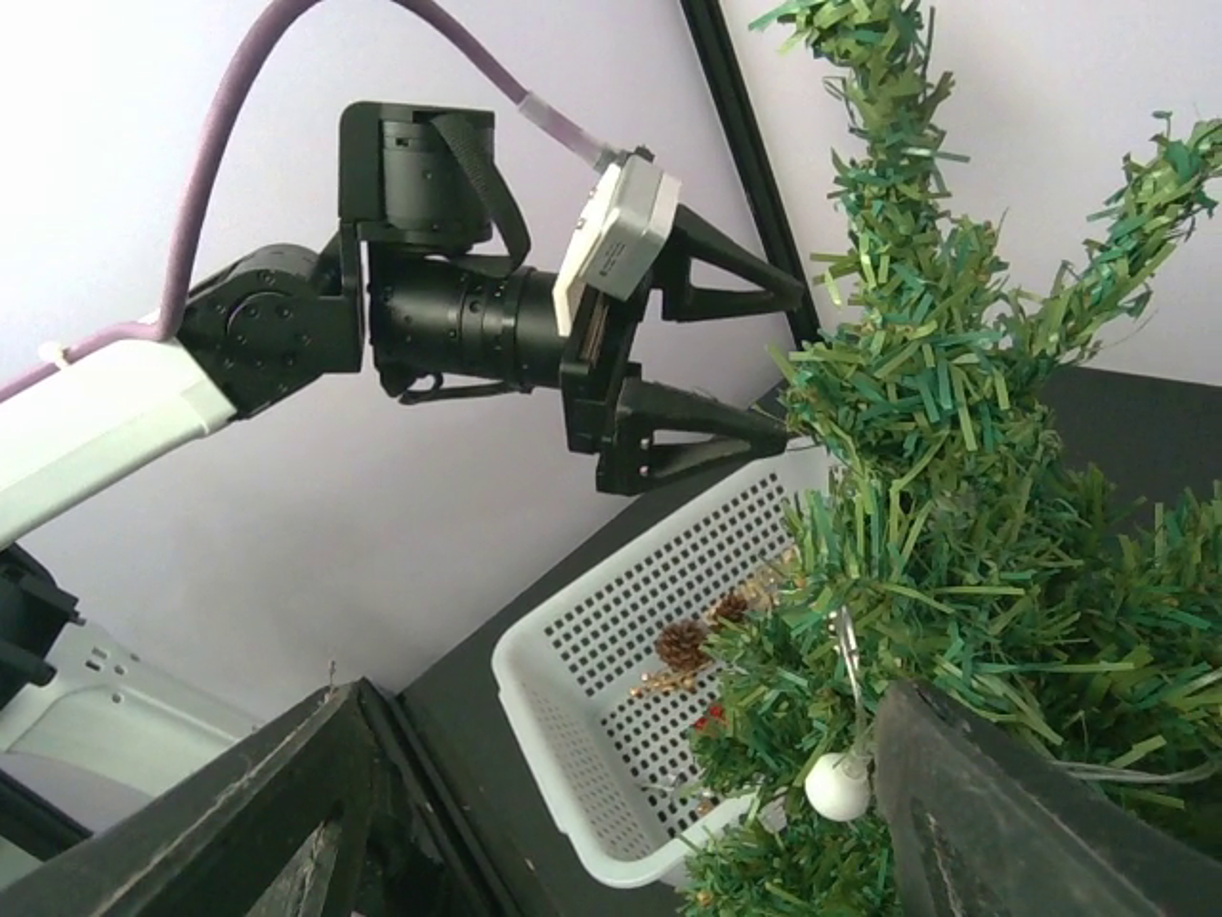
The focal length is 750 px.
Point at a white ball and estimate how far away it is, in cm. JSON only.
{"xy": [837, 784], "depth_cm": 17.1}
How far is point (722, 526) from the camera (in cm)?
66.8
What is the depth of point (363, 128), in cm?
32.6
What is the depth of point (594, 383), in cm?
33.1
